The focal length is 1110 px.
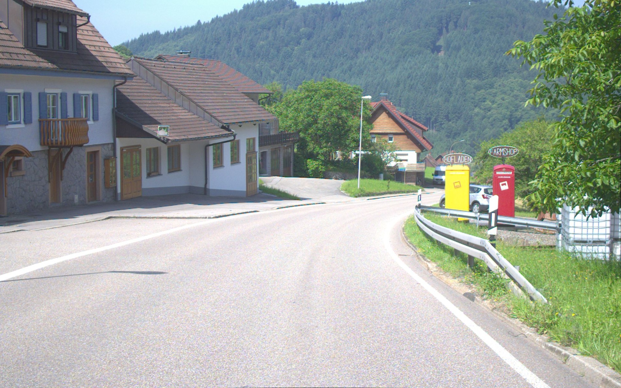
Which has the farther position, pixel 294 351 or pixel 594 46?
pixel 594 46

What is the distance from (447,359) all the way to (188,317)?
3.35 m

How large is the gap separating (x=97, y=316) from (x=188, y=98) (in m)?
52.3

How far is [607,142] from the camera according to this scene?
1448 centimetres

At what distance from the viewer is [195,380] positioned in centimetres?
825

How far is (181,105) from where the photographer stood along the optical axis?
61.6m

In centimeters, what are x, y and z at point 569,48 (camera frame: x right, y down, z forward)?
(333, -179, 1417)

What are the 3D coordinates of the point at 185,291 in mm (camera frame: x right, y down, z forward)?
(-1617, 1317, 14531)

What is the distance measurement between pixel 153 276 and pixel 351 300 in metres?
3.88

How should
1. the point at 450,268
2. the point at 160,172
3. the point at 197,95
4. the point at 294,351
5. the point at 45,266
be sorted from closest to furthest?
the point at 294,351
the point at 45,266
the point at 450,268
the point at 160,172
the point at 197,95

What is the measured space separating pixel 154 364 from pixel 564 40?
25.6 feet

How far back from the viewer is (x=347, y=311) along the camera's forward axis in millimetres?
12713

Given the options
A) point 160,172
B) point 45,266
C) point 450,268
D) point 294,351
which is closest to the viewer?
point 294,351

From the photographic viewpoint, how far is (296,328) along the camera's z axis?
11103 millimetres

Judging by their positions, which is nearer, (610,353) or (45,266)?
(610,353)

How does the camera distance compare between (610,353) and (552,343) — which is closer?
(610,353)

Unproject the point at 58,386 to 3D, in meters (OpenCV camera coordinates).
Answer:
(-1.79, 1.39, 7.90)

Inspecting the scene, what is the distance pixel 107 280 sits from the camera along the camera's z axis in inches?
621

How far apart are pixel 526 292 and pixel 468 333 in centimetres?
176

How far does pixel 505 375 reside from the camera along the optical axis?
8721 millimetres

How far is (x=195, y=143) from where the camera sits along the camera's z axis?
63887 mm

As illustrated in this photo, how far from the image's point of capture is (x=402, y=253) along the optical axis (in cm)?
2440

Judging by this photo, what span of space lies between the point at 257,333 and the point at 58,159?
36.2 m
